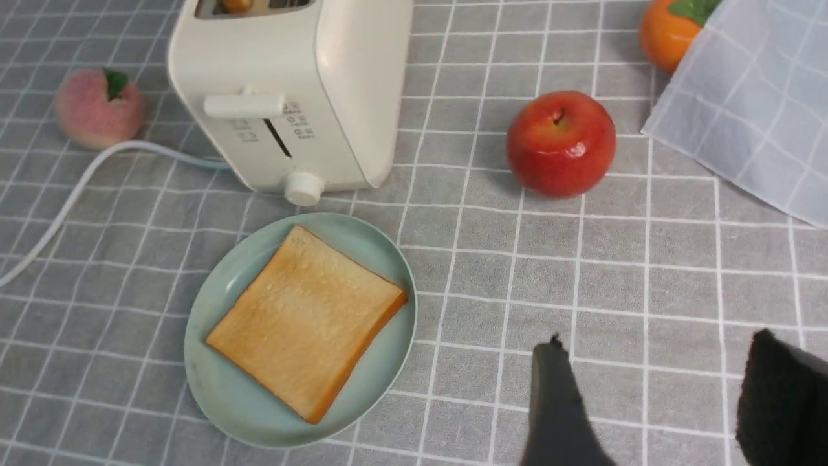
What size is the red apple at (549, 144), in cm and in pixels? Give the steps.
True size ≈ 7.9 cm
Edge pixels: (506, 144), (615, 144)
Size in pixels = 615 - 506 = 109 px
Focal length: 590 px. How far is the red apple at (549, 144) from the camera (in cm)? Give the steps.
Distance = focal length * true size / size in pixels = 590 * 7.9 / 109 = 42.8 cm
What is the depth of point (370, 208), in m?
0.51
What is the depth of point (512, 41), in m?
0.57
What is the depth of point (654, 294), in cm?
42.4
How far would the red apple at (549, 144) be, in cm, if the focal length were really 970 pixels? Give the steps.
Distance = focal length * true size / size in pixels = 970 * 7.9 / 109 = 70.3 cm
